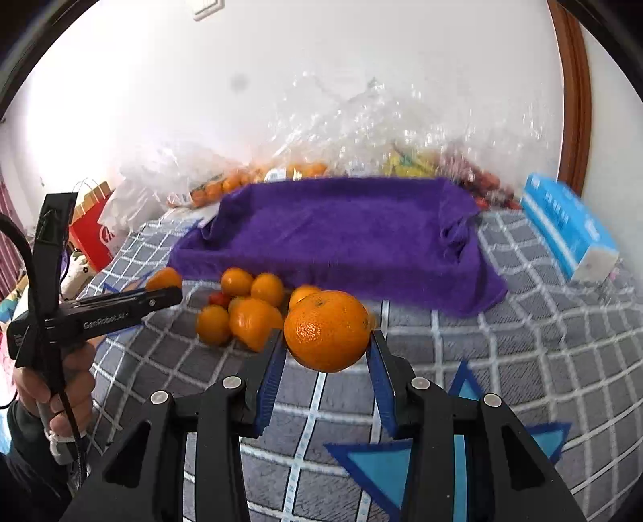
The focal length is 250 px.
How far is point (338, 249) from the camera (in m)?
0.28
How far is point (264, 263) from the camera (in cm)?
23.4
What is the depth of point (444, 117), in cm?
37.0
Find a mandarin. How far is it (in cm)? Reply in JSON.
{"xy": [326, 330], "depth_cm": 10.3}
